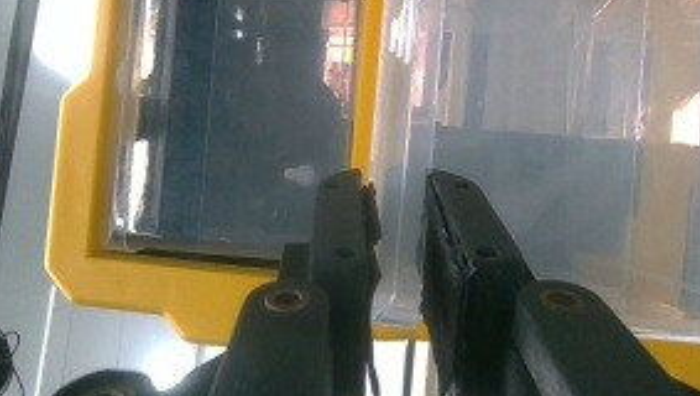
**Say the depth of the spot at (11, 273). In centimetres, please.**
roughly 234 centimeters

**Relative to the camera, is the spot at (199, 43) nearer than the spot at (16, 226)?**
yes

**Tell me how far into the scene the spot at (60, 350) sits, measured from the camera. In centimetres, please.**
roughly 227 centimeters

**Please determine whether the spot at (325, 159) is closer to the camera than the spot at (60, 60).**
yes

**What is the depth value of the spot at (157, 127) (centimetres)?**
roughly 19 centimeters

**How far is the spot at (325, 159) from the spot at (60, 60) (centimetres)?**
roughly 279 centimeters

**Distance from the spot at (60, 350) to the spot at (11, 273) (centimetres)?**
roughly 42 centimeters

